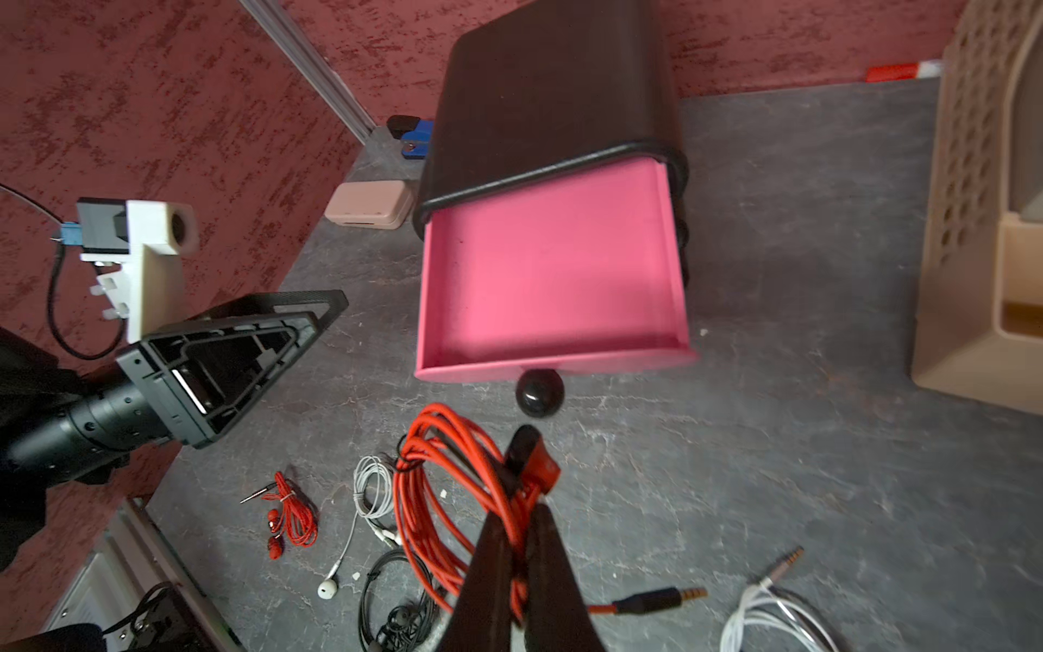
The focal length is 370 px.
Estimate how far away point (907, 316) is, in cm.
27.5
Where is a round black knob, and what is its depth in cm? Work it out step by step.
Pixel: (541, 388)
Edges: (515, 393), (564, 393)
Apparent size = 564 - 515 = 49 px
Actual size: about 2.9 cm
Distance = focal length * actual size / apparent size = 370 * 2.9 / 49 = 21.9 cm
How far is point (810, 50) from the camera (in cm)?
38.4
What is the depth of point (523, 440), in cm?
9.7
